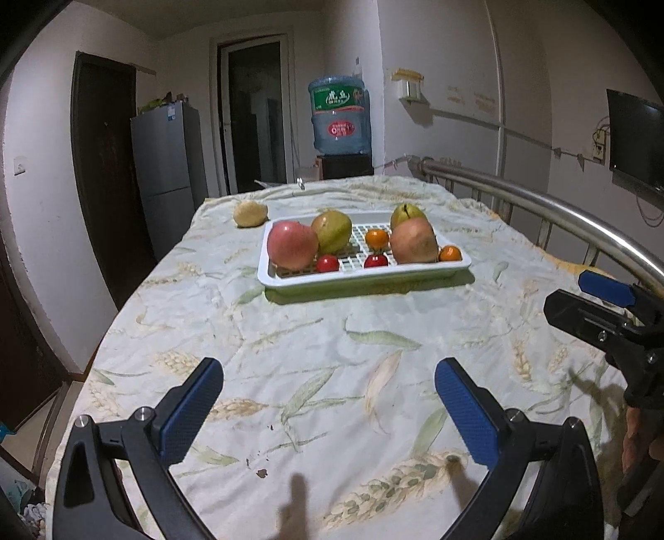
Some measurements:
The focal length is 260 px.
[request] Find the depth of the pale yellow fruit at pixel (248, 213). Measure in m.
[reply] Roughly 0.558 m
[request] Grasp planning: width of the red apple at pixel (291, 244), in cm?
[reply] Roughly 7.0 cm
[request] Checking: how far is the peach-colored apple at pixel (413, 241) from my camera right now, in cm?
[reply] Roughly 32.8 cm
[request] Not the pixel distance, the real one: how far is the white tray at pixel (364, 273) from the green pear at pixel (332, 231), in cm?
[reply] Roughly 10.7 cm
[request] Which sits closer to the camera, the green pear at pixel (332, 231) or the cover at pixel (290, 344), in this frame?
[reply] The cover
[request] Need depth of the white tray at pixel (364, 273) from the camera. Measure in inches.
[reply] Roughly 12.4 in
